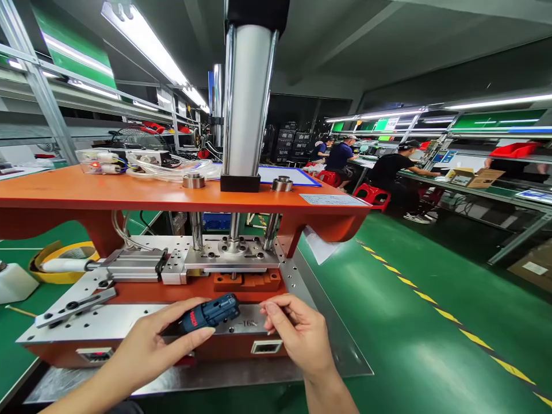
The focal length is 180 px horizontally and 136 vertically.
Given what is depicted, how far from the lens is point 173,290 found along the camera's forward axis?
1.014 ft

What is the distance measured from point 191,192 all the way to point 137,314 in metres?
0.282

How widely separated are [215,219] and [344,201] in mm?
1433

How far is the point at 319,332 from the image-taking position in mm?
250

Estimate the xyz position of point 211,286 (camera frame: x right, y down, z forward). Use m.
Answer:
(-0.123, 0.199, 0.333)

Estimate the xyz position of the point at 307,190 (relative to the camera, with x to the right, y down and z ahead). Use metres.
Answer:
(0.044, -0.033, 0.274)

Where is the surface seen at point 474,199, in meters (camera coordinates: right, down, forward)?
(2.841, -0.160, 3.190)

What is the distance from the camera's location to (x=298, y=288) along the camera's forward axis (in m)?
0.378

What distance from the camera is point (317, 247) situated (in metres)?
0.338

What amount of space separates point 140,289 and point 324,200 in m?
0.365

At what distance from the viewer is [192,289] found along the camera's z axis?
1.056 ft

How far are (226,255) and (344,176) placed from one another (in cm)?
342.2

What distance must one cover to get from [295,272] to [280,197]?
0.872 ft

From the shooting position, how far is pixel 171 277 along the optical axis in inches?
11.50

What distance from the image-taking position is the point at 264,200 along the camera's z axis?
0.260 metres

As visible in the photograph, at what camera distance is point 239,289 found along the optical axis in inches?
12.67

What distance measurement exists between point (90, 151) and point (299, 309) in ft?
1.347

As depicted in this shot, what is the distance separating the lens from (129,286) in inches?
11.41
